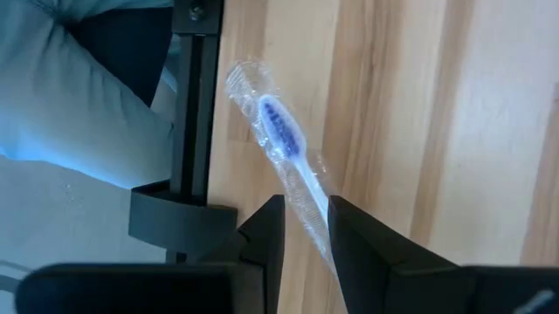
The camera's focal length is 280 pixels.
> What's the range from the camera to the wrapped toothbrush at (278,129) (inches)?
5 in
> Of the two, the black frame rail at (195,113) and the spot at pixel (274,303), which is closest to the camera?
the spot at pixel (274,303)
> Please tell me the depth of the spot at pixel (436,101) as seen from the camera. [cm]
12 cm
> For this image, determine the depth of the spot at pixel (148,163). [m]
0.44 m
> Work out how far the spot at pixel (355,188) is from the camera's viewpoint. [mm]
127 mm
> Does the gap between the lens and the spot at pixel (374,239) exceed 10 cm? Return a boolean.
false
